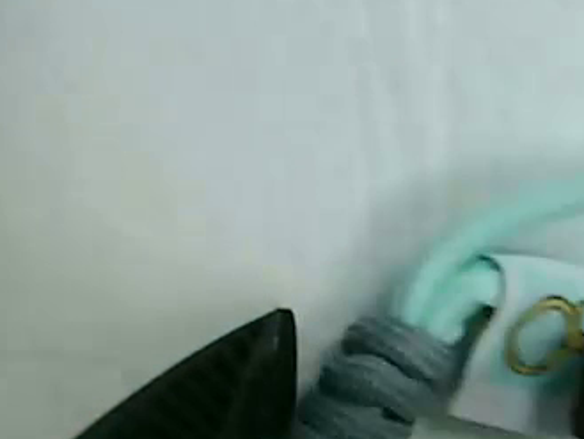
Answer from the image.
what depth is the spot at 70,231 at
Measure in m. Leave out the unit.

0.147

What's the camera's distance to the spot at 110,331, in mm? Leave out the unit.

145

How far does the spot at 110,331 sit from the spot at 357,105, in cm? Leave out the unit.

6.1

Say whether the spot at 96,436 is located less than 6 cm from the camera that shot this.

No.

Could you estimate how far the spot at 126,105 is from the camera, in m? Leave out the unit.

0.150

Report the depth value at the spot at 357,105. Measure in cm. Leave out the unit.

15.1

